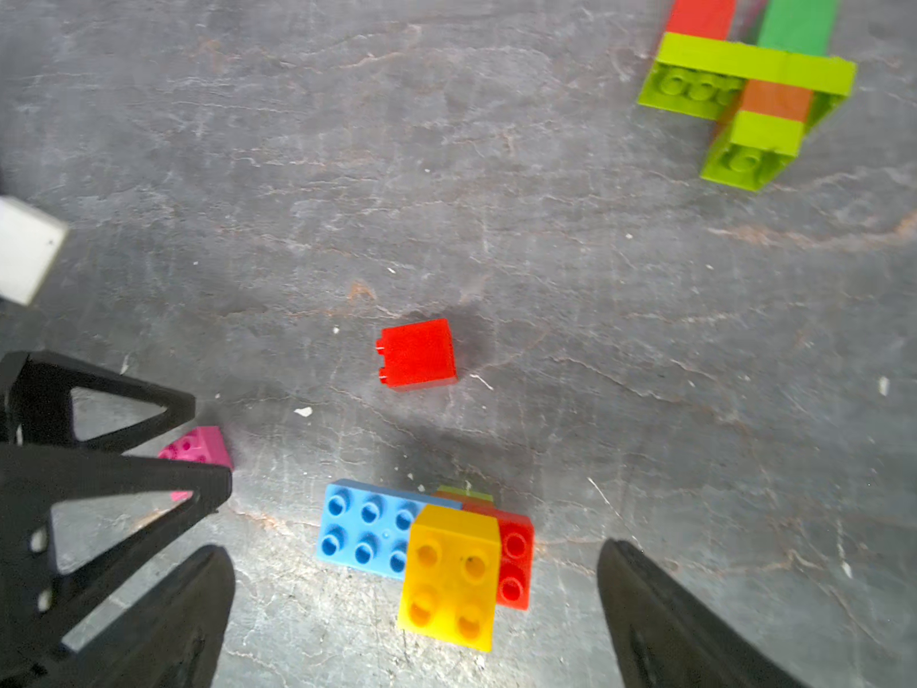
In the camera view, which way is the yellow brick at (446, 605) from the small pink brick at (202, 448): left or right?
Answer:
right
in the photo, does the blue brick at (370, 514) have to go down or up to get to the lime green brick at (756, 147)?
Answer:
up
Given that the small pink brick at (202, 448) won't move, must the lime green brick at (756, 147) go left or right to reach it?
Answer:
left
